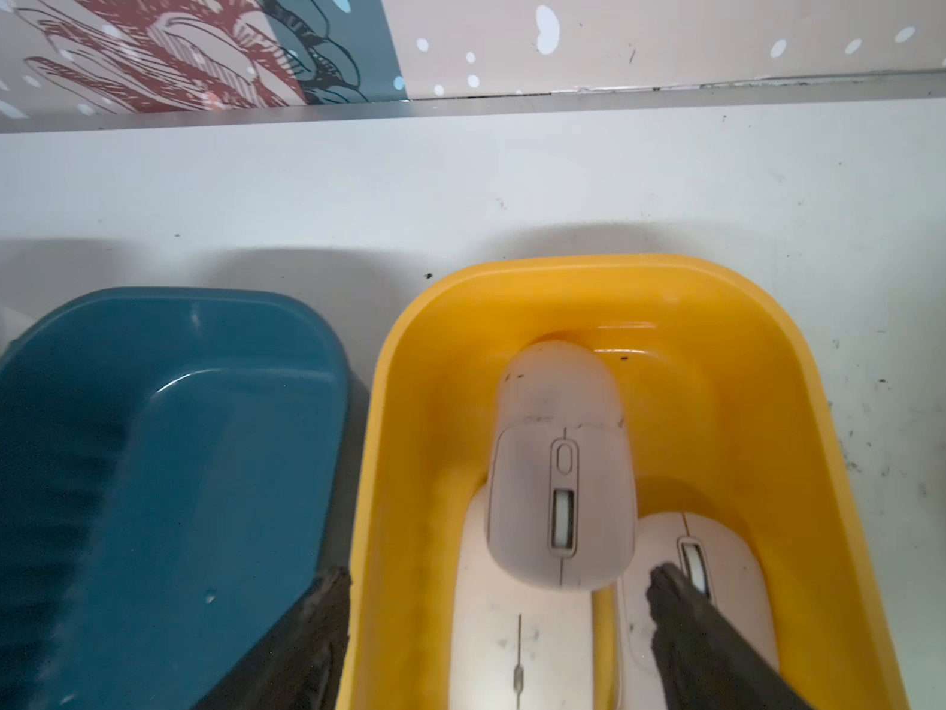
Along the gripper's pointing direction, would the yellow bin located at (602, 265) lie beyond a 2 inches advance?
Answer: Yes.
Does the ray from the fingers go within 1 inch of the yellow bin located at (602, 265)?
Answer: No.
Is the teal bin located at (179, 296) within 2 inches of the gripper's line of approach?
Answer: No.
